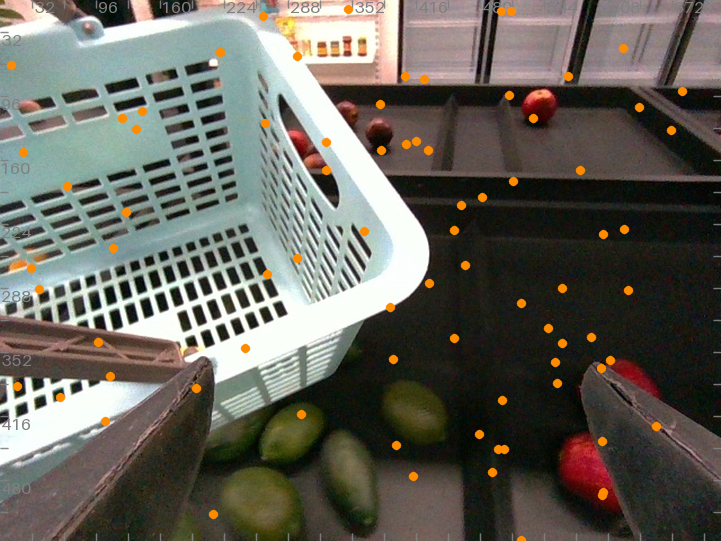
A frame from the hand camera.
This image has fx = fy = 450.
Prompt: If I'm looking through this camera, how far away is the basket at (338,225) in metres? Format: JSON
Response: {"result_m": 0.295}

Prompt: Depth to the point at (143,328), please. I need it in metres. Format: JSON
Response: {"result_m": 0.401}

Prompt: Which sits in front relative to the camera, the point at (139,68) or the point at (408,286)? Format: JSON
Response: {"result": "point at (408,286)"}

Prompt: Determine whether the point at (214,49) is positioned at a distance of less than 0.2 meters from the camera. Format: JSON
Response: {"result": false}

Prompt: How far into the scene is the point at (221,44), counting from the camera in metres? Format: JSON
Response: {"result_m": 0.353}

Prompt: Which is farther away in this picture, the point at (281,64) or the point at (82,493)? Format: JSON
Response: {"result": "point at (281,64)"}

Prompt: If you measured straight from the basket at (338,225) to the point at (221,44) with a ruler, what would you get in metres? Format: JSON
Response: {"result_m": 0.188}

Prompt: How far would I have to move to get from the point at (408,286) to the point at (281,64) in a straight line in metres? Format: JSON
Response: {"result_m": 0.199}

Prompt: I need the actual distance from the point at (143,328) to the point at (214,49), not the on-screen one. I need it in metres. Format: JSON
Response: {"result_m": 0.246}

